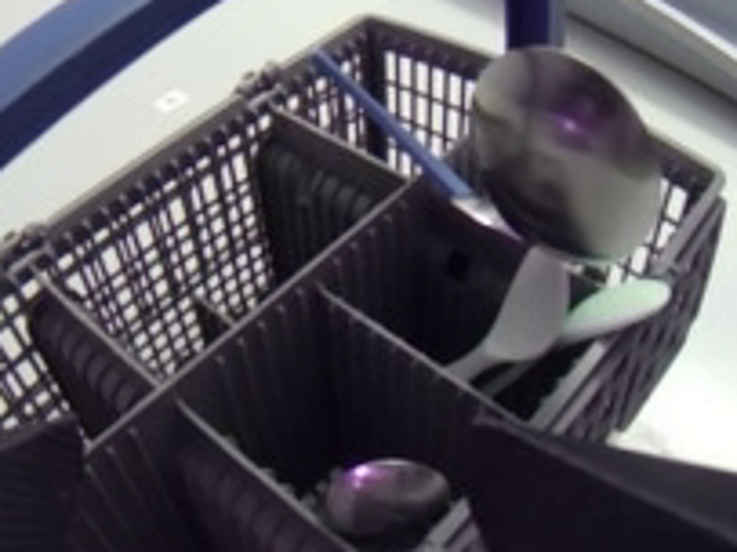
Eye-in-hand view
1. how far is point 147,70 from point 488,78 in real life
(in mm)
381 mm
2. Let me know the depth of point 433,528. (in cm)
17.3 cm
